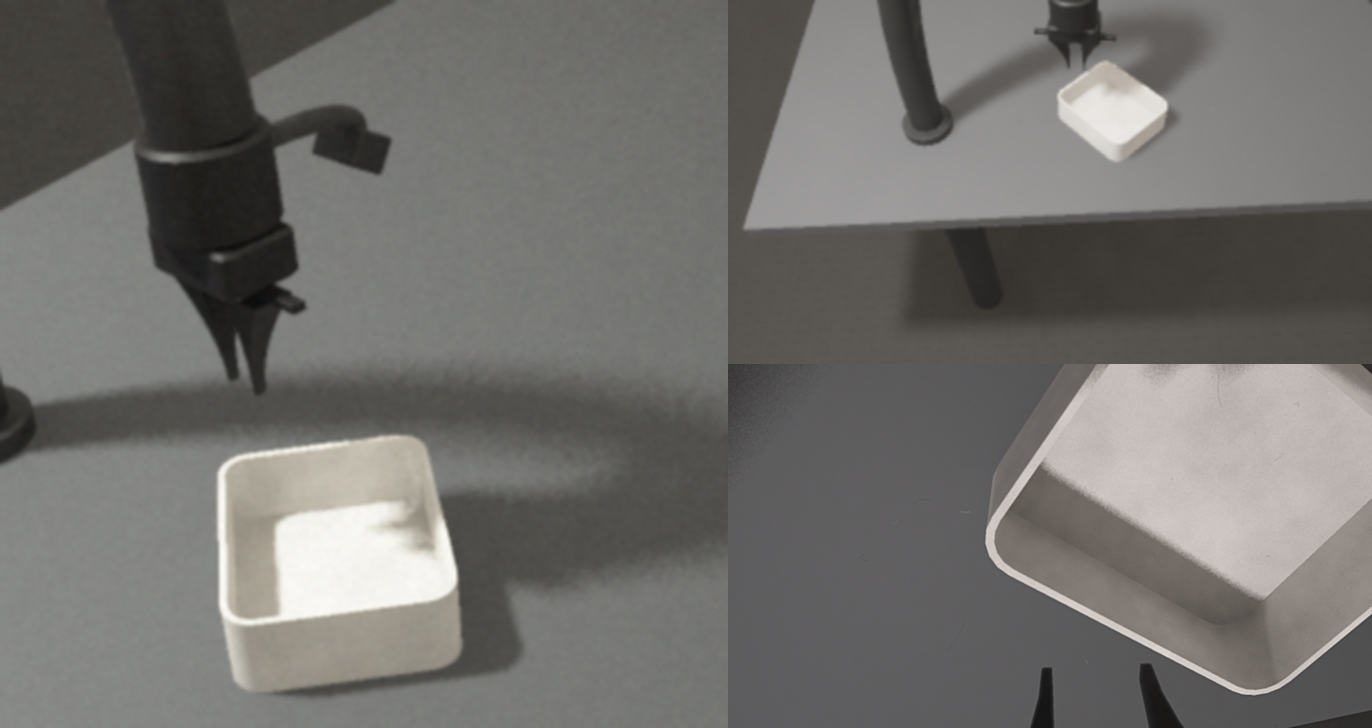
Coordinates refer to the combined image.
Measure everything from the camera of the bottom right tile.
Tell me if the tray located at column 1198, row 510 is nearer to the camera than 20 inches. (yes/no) yes
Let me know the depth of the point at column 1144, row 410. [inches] 8.5 inches
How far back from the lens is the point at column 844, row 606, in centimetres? 26.5 centimetres
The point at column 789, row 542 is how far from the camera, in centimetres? 24.5 centimetres
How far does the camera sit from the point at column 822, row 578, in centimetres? 25.6 centimetres
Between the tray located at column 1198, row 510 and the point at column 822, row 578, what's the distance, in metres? 0.185 metres
